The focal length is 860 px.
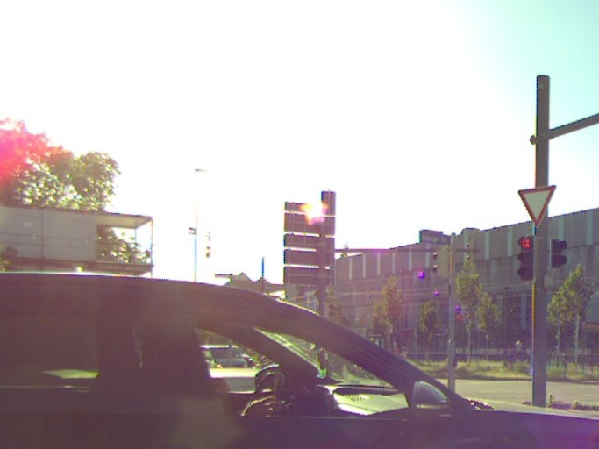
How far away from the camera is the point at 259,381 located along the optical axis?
4741 mm

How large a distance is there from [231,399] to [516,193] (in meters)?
12.0

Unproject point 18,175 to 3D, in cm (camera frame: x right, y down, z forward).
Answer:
(-1929, -296, 6865)

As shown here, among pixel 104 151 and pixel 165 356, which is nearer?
pixel 165 356

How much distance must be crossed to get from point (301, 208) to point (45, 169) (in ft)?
138

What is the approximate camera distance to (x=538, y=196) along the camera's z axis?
15.8m

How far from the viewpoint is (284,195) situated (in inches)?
1340

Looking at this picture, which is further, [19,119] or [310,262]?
[19,119]

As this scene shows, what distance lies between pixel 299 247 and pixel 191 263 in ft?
41.6

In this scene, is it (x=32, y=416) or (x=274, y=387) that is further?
(x=274, y=387)

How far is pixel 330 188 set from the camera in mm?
34367

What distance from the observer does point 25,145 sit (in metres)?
73.2

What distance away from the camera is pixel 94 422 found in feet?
10.7

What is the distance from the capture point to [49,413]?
308 centimetres

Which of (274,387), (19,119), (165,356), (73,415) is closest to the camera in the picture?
(73,415)

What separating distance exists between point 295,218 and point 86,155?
41.6 meters

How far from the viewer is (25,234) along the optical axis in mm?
48842

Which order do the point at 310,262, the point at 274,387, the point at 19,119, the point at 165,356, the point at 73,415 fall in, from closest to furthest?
1. the point at 73,415
2. the point at 165,356
3. the point at 274,387
4. the point at 310,262
5. the point at 19,119

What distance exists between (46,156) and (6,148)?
1067 centimetres

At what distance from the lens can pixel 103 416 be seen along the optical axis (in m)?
3.15

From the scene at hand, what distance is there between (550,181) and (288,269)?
738 inches

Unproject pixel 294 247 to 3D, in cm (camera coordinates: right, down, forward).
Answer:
(-12, 87, 3381)

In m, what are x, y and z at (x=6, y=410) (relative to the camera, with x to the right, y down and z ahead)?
(-0.92, 0.59, 3.03)
